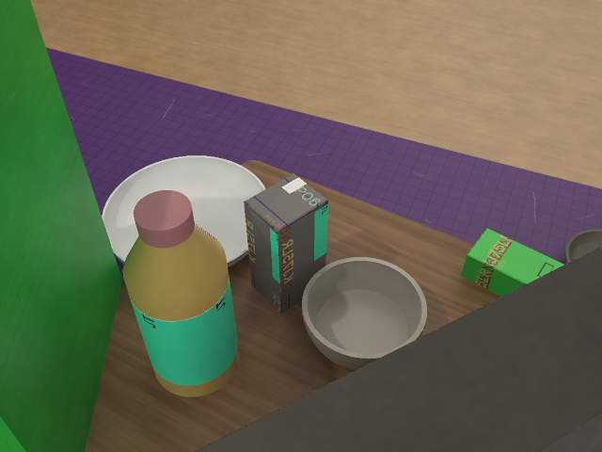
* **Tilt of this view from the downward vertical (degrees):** 44
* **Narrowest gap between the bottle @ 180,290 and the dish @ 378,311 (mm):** 45
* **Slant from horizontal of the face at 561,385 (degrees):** 0
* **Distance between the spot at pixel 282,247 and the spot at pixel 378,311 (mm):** 94
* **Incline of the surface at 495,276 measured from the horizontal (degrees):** 90
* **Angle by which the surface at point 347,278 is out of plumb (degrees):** 17
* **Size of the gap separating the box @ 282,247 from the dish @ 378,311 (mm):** 5
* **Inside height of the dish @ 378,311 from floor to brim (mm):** 25
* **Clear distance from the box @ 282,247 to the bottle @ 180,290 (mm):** 37
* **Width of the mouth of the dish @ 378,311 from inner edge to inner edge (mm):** 77
